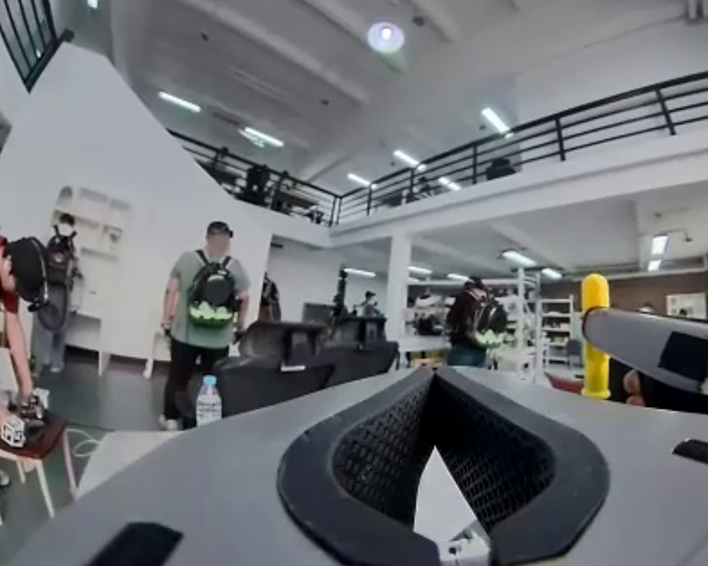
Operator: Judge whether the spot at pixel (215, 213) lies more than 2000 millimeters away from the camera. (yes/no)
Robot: Yes
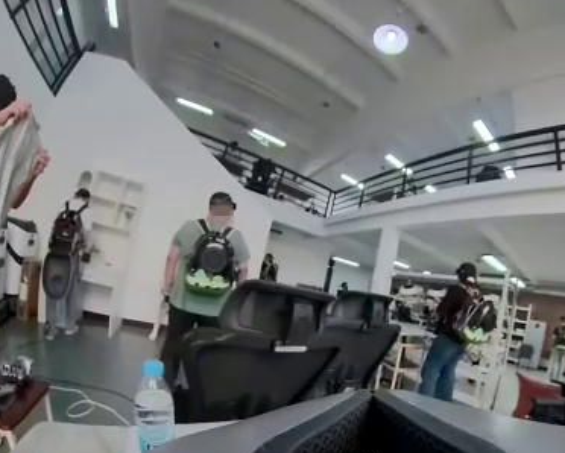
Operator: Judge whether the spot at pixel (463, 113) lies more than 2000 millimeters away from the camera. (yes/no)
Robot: Yes
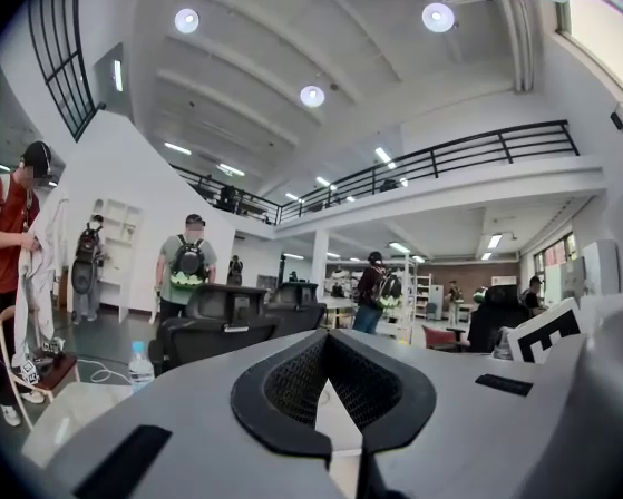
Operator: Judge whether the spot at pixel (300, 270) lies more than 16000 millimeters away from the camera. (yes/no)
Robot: No
